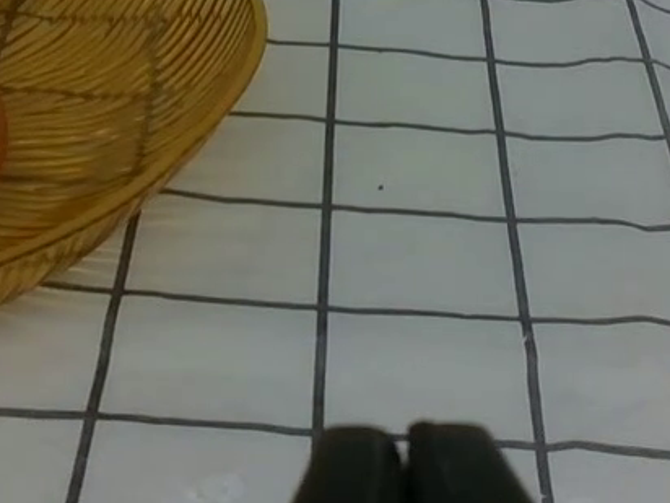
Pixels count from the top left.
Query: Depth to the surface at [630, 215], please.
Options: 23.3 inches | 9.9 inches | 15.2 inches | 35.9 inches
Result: 15.2 inches
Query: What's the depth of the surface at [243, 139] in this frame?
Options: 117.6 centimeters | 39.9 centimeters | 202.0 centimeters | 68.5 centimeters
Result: 39.9 centimeters
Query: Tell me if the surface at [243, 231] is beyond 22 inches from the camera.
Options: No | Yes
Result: No
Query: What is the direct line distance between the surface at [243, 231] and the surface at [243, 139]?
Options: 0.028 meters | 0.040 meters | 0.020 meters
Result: 0.040 meters
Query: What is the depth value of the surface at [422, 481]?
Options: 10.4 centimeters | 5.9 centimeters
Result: 10.4 centimeters
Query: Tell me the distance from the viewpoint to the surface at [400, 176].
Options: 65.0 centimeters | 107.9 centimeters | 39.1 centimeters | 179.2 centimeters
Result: 39.1 centimeters
